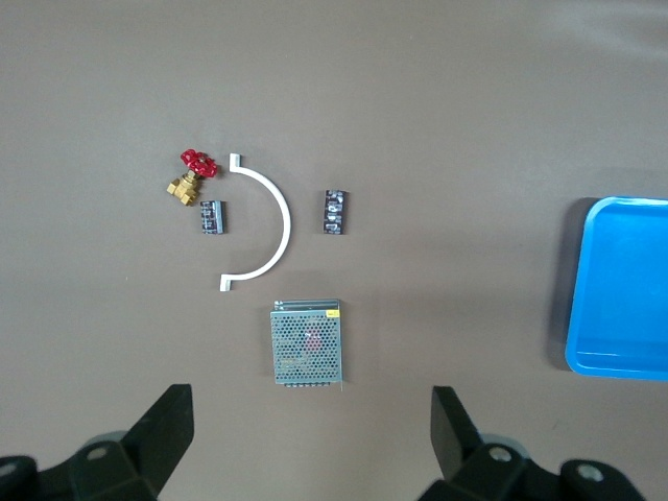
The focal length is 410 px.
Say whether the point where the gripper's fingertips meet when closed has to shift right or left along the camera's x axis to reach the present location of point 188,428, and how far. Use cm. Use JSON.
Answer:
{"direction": "left", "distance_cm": 4.4}

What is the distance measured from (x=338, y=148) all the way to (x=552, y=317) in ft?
1.352

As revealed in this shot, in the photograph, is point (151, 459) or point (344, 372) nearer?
point (151, 459)

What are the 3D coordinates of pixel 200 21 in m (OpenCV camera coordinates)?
(-0.190, -0.325, 0.559)

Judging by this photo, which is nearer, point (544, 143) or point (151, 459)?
point (151, 459)

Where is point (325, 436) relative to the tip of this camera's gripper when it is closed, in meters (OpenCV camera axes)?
(-0.009, 0.229, 0.480)

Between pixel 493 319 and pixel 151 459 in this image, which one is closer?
pixel 151 459

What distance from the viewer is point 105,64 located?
56.8 cm

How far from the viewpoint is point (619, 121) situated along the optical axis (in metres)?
0.573

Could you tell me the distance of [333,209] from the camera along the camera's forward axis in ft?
1.862

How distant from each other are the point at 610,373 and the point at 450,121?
1.444ft

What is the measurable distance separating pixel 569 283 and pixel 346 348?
1.154 feet

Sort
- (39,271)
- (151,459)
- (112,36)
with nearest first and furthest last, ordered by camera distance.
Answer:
(151,459) → (112,36) → (39,271)

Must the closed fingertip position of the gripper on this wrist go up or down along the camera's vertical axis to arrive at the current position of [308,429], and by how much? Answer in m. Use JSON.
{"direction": "down", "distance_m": 0.216}

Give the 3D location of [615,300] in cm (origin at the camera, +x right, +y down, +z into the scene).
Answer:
(42.0, 6.8, 60.6)

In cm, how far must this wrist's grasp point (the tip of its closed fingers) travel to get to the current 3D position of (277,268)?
45.1

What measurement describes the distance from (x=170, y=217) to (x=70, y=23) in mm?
298

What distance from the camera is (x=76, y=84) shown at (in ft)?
1.876

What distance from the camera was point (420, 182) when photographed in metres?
0.587

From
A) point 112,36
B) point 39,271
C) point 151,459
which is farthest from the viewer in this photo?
point 39,271

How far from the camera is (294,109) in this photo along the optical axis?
22.63 inches

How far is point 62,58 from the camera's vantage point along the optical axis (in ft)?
1.861

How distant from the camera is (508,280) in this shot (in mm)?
606

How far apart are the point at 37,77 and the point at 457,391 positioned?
2.544ft

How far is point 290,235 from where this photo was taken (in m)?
0.599

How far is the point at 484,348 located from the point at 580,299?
15.3 centimetres

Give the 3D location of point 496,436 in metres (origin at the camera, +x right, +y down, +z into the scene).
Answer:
(0.254, 0.291, 0.643)
